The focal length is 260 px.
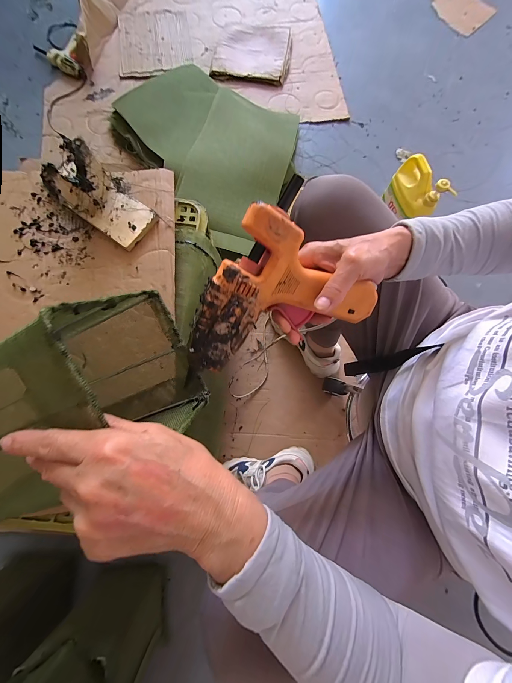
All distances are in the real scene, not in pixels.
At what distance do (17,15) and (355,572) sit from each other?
6.391 feet

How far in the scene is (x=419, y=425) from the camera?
0.30m

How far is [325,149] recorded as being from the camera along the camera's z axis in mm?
916

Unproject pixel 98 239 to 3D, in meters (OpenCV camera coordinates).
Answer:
(-0.271, -0.175, 0.454)

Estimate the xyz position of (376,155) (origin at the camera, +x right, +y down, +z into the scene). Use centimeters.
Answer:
(41.8, -64.7, 91.8)

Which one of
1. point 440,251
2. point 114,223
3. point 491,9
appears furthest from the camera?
point 491,9

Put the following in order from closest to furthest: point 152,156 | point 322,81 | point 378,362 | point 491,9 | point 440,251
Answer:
point 440,251, point 378,362, point 152,156, point 322,81, point 491,9

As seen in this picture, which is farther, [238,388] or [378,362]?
[238,388]

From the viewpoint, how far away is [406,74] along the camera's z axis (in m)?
0.99

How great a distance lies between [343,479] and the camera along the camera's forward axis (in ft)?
1.15

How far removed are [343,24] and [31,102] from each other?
3.947 feet

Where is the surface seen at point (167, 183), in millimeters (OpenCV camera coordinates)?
(-160, -287, 480)

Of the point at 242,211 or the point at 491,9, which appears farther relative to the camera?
the point at 491,9

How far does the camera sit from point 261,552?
170 mm

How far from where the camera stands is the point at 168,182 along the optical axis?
48.0 centimetres

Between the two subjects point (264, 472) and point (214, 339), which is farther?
point (264, 472)

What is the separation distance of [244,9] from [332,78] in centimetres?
48.2

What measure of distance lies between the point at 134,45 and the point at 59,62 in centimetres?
27.8

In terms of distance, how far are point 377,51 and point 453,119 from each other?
409 millimetres

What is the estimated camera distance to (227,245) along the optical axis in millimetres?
758

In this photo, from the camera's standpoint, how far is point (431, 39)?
1.05m

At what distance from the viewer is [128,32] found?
1.00m

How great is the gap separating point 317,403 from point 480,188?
0.93 m
